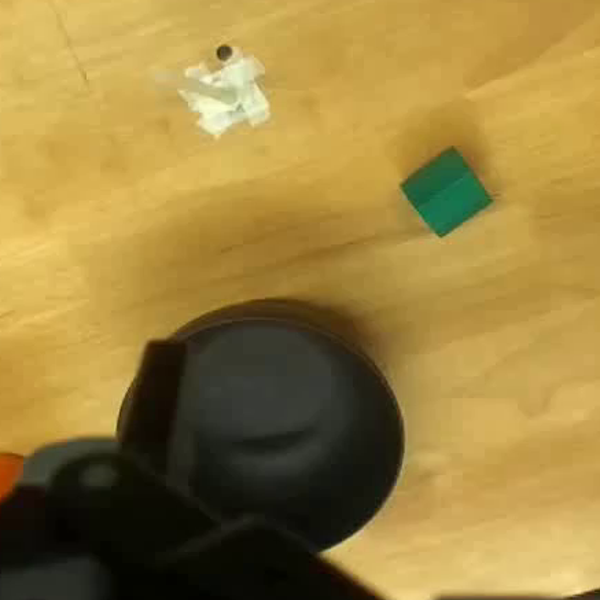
<question>To pick up the green block at <445, 191>, how wide is it across? Reply in plain English.</question>
<answer>0.037 m, roughly.</answer>
